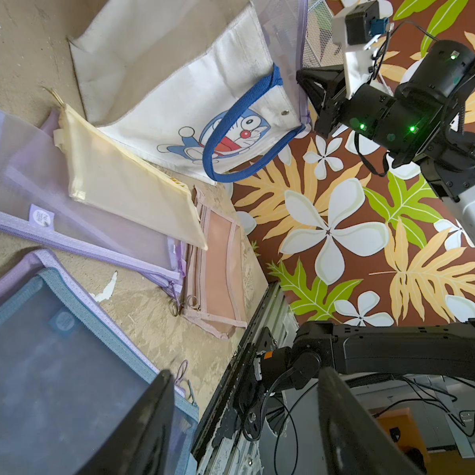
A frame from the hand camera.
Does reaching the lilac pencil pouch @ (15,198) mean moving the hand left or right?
left
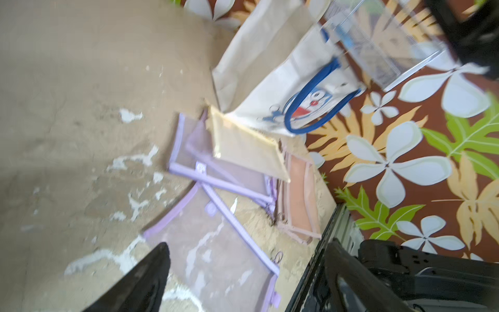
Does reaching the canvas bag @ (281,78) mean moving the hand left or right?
right
